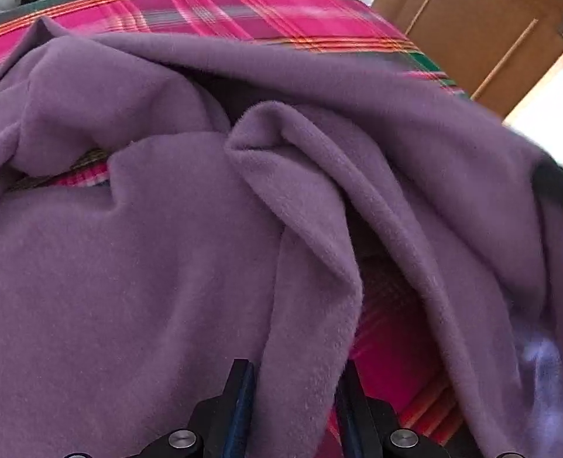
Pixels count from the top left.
From the lens, point x=427, y=359 is about 15.3 cm away.
From the lens, point x=288, y=359 is about 10.4 cm away.
From the lens, point x=467, y=382 is about 13.6 cm away.
From the lens, point x=94, y=12 is about 24.7 cm away.
